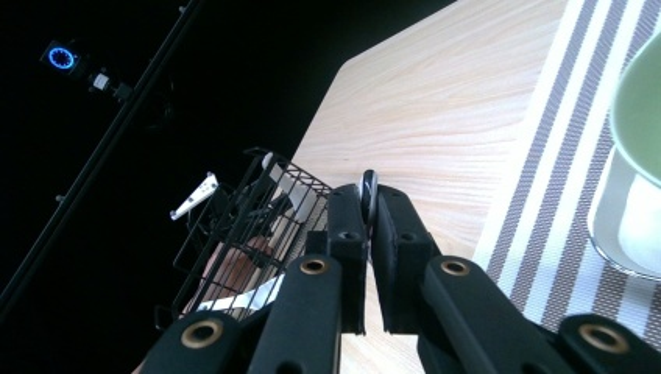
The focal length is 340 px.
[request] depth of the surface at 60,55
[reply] 95.9cm
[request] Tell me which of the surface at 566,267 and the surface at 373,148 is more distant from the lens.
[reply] the surface at 373,148
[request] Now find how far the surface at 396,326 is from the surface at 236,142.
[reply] 125.0cm
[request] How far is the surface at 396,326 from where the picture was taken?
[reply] 7.9cm
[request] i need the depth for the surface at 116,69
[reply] 103.0cm
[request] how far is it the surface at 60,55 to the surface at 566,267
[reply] 125.9cm
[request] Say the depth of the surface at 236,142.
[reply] 125.8cm
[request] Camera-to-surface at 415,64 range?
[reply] 48.8cm
